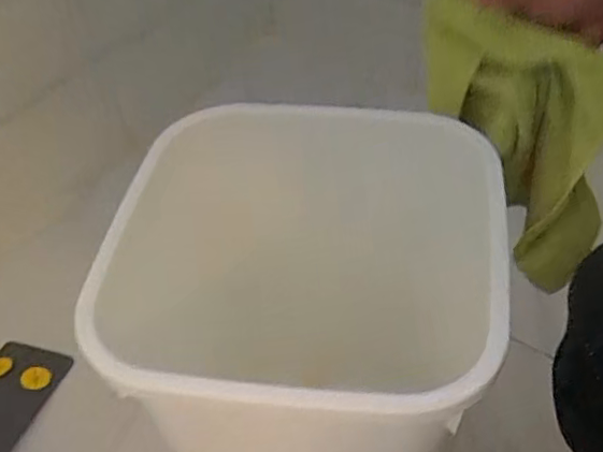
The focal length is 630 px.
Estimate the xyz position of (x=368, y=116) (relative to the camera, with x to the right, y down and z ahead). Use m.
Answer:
(0.049, -0.078, 0.460)

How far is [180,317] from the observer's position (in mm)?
579

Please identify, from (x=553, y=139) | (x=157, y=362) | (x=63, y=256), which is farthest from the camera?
(x=63, y=256)

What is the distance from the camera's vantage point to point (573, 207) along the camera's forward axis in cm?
47.4

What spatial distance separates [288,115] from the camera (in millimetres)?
463

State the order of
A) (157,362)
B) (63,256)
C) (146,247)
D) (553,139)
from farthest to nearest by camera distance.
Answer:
1. (63,256)
2. (157,362)
3. (146,247)
4. (553,139)

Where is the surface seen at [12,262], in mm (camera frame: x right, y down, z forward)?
(-427, 57, 964)

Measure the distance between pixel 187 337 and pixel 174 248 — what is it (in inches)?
3.96

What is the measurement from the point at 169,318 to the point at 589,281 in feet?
1.18

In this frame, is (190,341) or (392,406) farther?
(190,341)

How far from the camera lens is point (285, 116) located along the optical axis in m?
0.46

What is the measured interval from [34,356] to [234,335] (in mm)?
329

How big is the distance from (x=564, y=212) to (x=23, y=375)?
0.63m

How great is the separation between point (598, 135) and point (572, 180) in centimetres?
3.5

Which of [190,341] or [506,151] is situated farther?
[190,341]

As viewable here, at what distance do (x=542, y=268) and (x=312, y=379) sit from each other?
272 millimetres

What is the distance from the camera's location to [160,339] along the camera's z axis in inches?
22.97

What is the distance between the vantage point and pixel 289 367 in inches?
25.13

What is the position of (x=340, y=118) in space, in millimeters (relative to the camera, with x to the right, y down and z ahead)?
(28, -76, 457)

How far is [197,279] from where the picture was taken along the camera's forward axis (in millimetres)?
565

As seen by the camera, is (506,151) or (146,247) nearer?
(506,151)

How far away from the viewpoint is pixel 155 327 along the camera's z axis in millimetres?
577

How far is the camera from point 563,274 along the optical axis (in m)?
0.50
